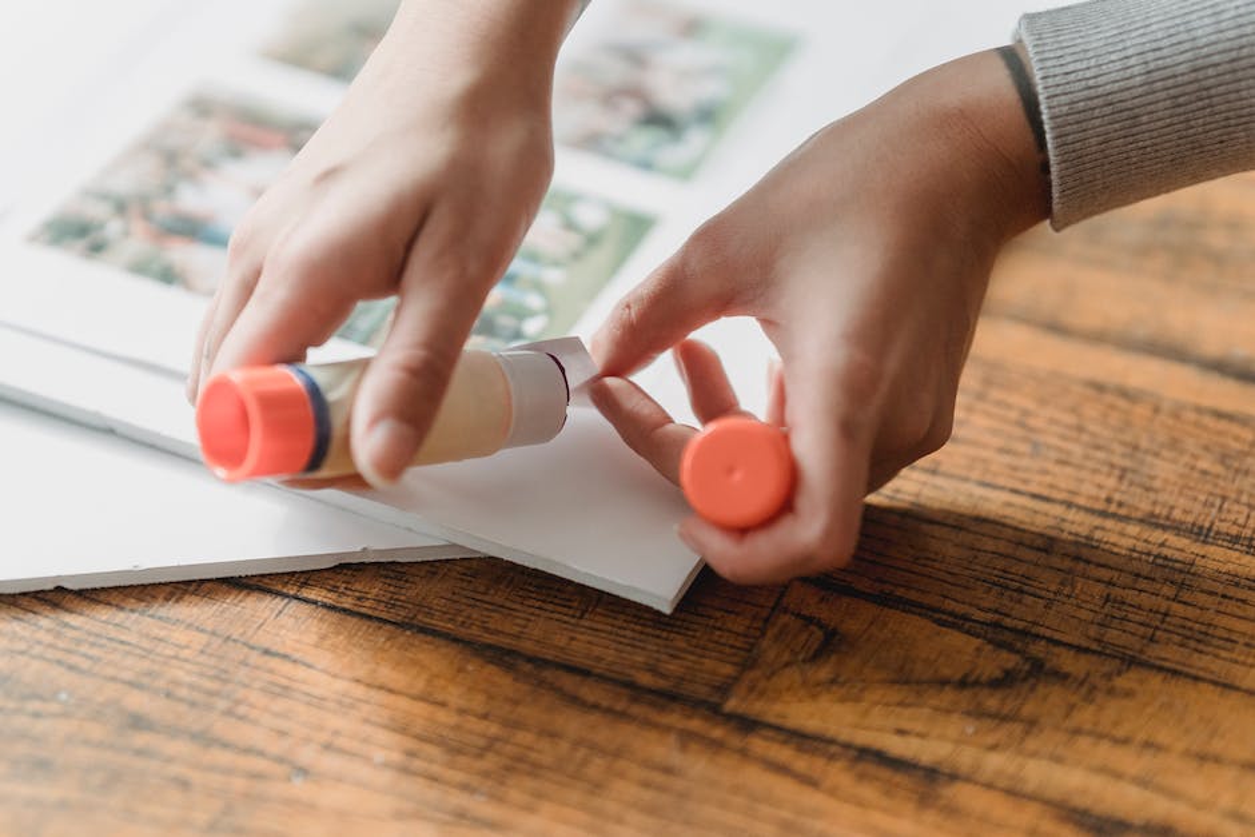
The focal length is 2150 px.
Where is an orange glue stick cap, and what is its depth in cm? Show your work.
Pixel: (737, 471)
Edge pixels: (682, 487), (792, 457)
Apparent size = sqrt((792 - 682)^2 + (487 - 457)^2) = 114 px
Physical size ≈ 2.8 cm
Depth = focal length * physical size / apparent size = 2150 * 2.8 / 114 = 52.8 cm
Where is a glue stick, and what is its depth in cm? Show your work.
Pixel: (322, 406)
Edge pixels: (196, 427), (568, 398)
Apparent size = sqrt((568 - 196)^2 + (427 - 398)^2) = 373 px
Physical size ≈ 9.2 cm
Depth = focal length * physical size / apparent size = 2150 * 9.2 / 373 = 53.0 cm
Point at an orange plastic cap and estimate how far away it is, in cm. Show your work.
Pixel: (255, 423)
Edge pixels: (196, 421), (314, 426)
Apparent size = sqrt((314 - 196)^2 + (426 - 421)^2) = 118 px
Physical size ≈ 2.9 cm
Depth = focal length * physical size / apparent size = 2150 * 2.9 / 118 = 52.8 cm
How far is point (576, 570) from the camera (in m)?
0.568
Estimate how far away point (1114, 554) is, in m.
0.591
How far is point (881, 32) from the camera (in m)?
0.775
